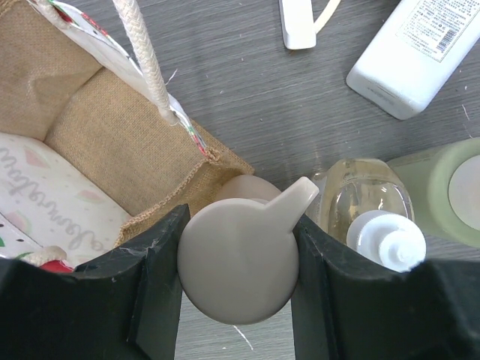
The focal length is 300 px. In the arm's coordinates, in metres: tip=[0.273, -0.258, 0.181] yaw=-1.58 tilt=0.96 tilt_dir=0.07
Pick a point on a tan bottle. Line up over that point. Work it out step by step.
Tan bottle: pixel (236, 259)
Where the gripper would land: (235, 215)
Gap right in the image ~ 0.005 m
Gap up in the image ~ -0.016 m
Image right, in the arm's axes = (cos(yaw), sin(yaw)) = (cos(-1.58), sin(-1.58)) = (-0.009, -1.000)
Image up, in the arm's axes = (-sin(yaw), cos(yaw)) = (1.000, -0.009)
Move = gap right * image right + gap up * image up = 0.005 * (-0.009, -1.000) + (-0.016) * (1.000, -0.009) = (-0.016, -0.005) m
Goal = tip + move = (0.273, -0.258) + (-0.016, -0.005) = (0.257, -0.263) m
Length of the move = sqrt((-0.016)**2 + (-0.005)**2) = 0.017 m
Lined up before moving (within 0.02 m)? 0.017 < 0.02, so yes
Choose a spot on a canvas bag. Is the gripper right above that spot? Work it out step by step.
Canvas bag: pixel (97, 142)
Where the gripper would land: (235, 215)
Gap right in the image ~ -0.183 m
Gap up in the image ~ 0.074 m
Image right, in the arm's axes = (cos(yaw), sin(yaw)) = (cos(-1.58), sin(-1.58)) = (-0.009, -1.000)
Image up, in the arm's axes = (-sin(yaw), cos(yaw)) = (1.000, -0.009)
Move = gap right * image right + gap up * image up = -0.183 * (-0.009, -1.000) + 0.074 * (1.000, -0.009) = (0.076, 0.182) m
Goal = tip + move = (0.273, -0.258) + (0.076, 0.182) = (0.349, -0.076) m
Length of the move = sqrt(0.076**2 + 0.182**2) = 0.197 m
Lined up (within 0.02 m)? 0.197 >= 0.02, so no
